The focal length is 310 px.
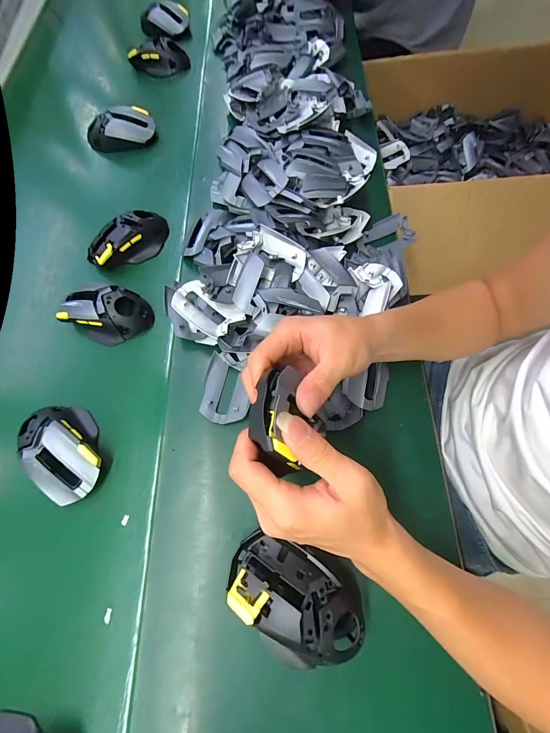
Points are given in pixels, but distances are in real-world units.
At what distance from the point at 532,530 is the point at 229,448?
13.48 inches

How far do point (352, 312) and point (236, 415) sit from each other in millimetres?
180

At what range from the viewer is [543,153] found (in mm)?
706

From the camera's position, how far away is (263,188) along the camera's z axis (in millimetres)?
405

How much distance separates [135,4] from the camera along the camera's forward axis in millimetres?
864

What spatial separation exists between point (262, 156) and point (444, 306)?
1.054 feet

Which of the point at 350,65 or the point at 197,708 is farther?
the point at 350,65

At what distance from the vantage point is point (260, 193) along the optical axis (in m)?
0.41

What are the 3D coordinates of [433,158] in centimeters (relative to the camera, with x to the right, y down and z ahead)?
(35.0, -46.1, 68.6)

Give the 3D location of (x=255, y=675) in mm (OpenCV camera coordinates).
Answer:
(-17, 264, 264)

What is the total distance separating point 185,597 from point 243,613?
85mm

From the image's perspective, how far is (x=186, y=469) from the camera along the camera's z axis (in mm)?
327

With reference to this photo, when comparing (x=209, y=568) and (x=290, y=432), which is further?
(x=209, y=568)

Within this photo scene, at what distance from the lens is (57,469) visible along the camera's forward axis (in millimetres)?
315

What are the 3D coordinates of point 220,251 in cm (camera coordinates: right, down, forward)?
(-6.8, -14.5, 39.0)

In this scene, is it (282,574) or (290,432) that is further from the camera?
(282,574)

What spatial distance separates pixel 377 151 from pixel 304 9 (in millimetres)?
360

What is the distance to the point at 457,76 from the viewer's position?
70.8 centimetres

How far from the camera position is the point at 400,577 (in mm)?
214

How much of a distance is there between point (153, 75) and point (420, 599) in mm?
887

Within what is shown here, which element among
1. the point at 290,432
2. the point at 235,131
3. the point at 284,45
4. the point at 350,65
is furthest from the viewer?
the point at 350,65

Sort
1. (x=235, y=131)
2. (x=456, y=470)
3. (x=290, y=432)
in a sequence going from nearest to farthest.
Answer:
(x=290, y=432) → (x=456, y=470) → (x=235, y=131)

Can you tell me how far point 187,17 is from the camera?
60.3 centimetres
